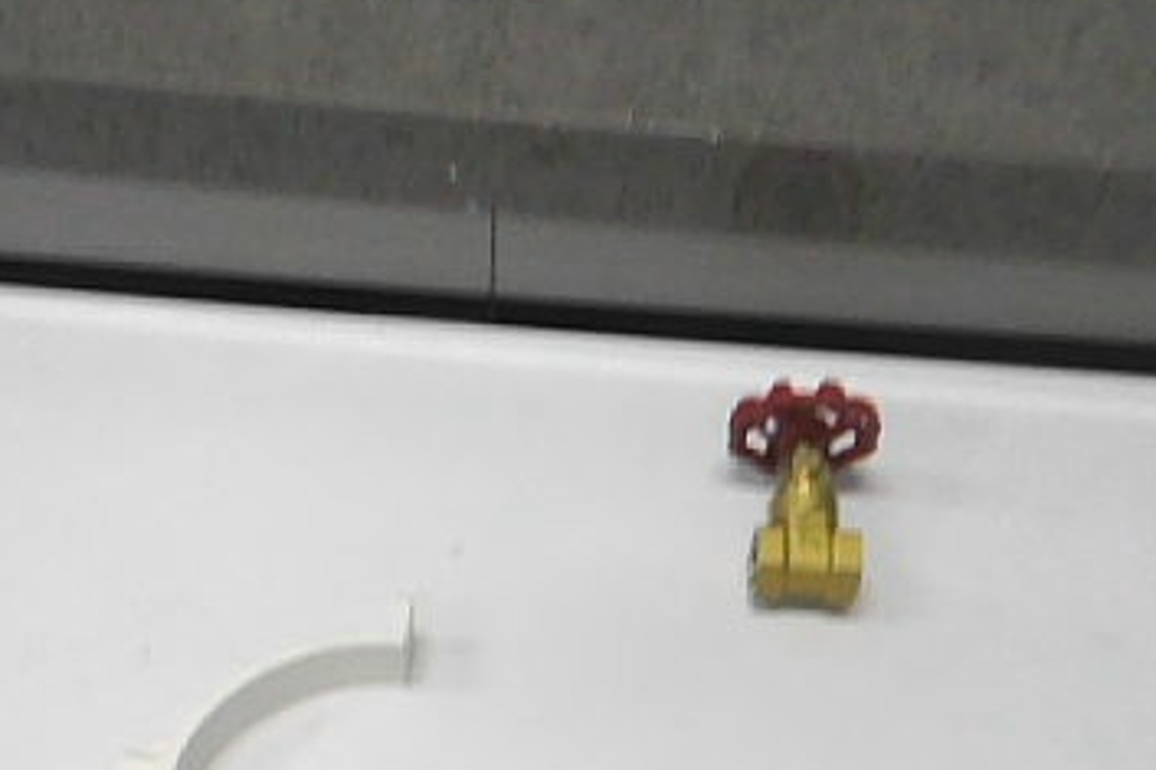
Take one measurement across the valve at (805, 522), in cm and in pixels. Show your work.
Physical span ≈ 7.1 cm
Edge pixels: (805, 394), (805, 604)
Span in pixels = 604 - 394 = 210 px
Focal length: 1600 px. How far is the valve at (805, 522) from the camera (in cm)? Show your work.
Distance = focal length * physical span / span in pixels = 1600 * 7.1 / 210 = 54.1 cm
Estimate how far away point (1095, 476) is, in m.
0.575
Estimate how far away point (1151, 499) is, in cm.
56.9
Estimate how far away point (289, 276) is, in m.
0.615
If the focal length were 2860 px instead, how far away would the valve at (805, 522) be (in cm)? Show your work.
Distance = focal length * physical span / span in pixels = 2860 * 7.1 / 210 = 96.7 cm
